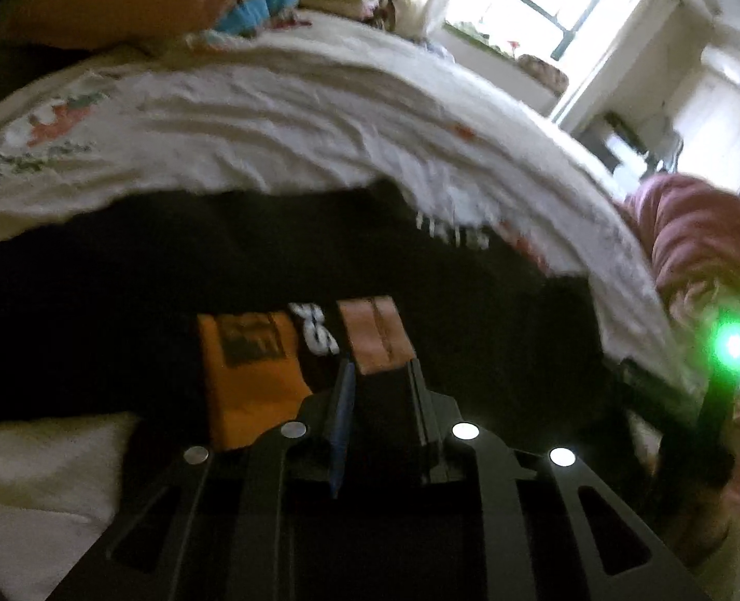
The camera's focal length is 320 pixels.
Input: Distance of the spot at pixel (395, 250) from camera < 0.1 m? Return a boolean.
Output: false
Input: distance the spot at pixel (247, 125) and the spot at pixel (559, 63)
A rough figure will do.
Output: 3.61 m
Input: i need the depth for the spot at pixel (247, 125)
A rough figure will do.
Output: 0.27 m
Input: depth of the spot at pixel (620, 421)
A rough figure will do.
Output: 0.23 m
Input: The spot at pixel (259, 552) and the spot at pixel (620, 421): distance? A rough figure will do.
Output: 0.34 m
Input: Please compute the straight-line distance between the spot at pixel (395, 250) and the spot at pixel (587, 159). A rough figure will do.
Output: 1.49 m
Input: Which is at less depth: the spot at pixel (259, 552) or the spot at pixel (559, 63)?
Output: the spot at pixel (259, 552)
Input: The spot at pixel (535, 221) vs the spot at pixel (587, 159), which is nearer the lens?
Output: the spot at pixel (535, 221)
